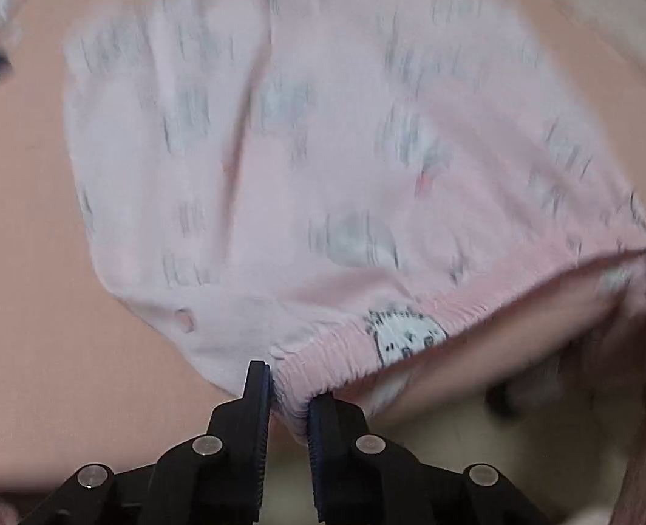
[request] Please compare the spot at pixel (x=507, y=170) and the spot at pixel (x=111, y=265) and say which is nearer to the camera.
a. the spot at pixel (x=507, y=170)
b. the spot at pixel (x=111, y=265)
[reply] b.
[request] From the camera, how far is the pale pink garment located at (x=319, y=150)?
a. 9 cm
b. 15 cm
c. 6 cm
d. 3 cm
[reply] b.
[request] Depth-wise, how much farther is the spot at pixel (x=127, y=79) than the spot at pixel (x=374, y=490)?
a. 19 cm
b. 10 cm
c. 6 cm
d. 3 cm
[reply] b.
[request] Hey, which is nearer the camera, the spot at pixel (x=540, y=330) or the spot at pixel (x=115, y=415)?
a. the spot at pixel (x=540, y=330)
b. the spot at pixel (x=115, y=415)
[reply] b.
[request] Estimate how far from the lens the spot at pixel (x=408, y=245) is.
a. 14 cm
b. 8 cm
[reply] a.
